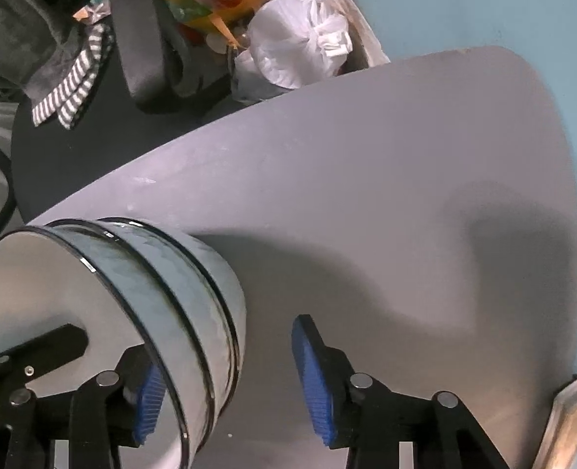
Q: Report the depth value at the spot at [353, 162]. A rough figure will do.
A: Approximately 15 centimetres
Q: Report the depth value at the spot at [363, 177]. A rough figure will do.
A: Approximately 15 centimetres
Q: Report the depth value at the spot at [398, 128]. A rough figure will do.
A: Approximately 14 centimetres
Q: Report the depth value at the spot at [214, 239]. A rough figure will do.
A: Approximately 16 centimetres
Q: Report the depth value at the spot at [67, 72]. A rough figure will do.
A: Approximately 37 centimetres
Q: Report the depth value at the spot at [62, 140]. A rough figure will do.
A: Approximately 41 centimetres
